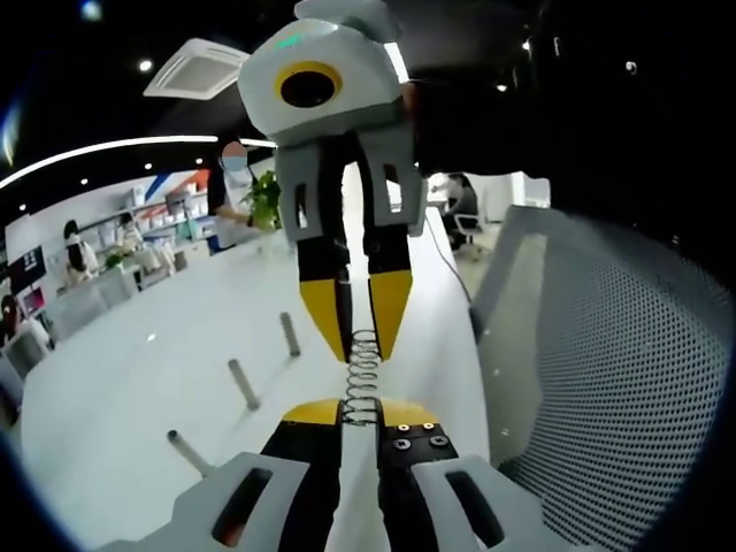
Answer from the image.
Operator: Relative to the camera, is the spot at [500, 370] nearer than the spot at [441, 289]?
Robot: yep
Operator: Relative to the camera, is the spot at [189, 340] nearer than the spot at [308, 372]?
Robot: nope
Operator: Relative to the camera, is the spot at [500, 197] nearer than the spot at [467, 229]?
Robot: nope
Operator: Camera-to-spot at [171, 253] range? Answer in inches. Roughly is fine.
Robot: about 86 inches
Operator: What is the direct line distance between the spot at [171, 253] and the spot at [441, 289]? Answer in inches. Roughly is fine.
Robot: about 118 inches
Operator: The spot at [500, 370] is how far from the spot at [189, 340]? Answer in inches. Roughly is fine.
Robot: about 18 inches
